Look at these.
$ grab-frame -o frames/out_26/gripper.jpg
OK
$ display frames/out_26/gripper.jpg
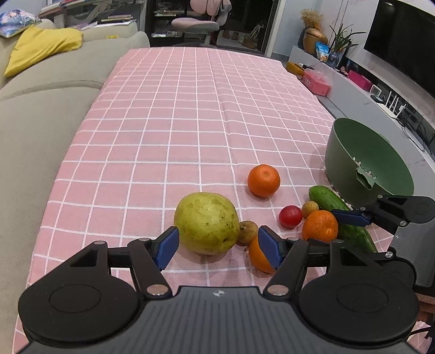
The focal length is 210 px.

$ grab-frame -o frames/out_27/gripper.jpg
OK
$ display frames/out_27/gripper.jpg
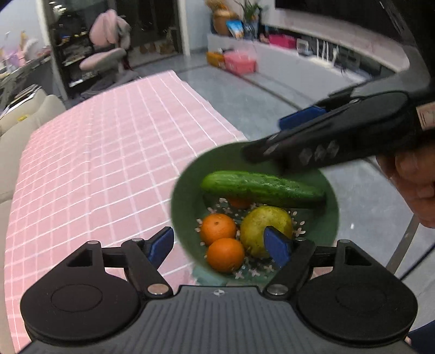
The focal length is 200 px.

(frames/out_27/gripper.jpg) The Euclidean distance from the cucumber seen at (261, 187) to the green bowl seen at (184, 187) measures 9.1cm.
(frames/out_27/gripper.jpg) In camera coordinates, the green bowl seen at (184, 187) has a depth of 24.4cm.
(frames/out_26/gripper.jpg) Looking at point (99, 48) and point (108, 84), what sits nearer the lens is point (108, 84).
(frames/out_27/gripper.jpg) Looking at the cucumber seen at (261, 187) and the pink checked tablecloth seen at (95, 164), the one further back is the pink checked tablecloth.
